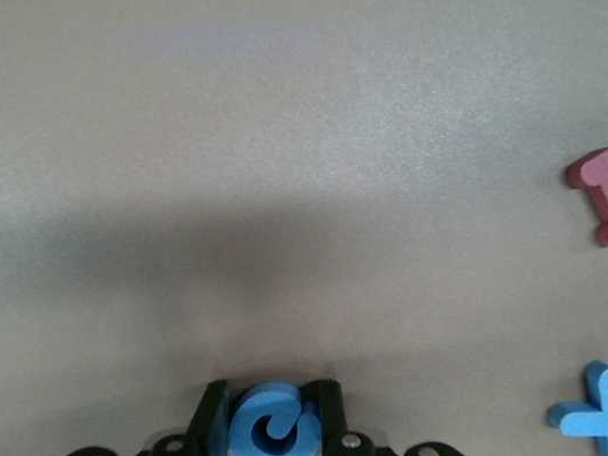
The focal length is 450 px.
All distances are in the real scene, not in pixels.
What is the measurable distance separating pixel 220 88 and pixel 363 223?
0.064 metres

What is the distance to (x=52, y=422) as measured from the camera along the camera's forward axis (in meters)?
0.152

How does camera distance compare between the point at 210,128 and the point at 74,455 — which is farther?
the point at 210,128

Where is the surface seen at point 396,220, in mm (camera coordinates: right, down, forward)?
(31, -2, 149)

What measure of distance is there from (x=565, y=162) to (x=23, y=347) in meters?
0.194

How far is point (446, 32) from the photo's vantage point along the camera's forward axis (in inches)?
5.70

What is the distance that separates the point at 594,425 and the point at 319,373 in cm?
9.5

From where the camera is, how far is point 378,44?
14.5 centimetres

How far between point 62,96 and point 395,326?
13.3 centimetres

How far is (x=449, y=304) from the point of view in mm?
152

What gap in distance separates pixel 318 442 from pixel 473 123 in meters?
0.117

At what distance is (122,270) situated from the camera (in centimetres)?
14.8

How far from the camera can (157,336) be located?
0.150 m

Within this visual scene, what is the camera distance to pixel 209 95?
0.475ft

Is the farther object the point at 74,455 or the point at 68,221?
the point at 68,221

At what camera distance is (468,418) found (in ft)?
0.509

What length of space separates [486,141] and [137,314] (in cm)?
13.0

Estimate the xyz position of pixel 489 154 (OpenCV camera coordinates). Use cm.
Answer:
(6.2, -2.4, 14.8)

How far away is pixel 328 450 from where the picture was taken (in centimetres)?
11.3

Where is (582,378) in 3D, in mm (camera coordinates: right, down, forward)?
(99, 53, 155)

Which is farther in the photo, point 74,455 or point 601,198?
point 601,198
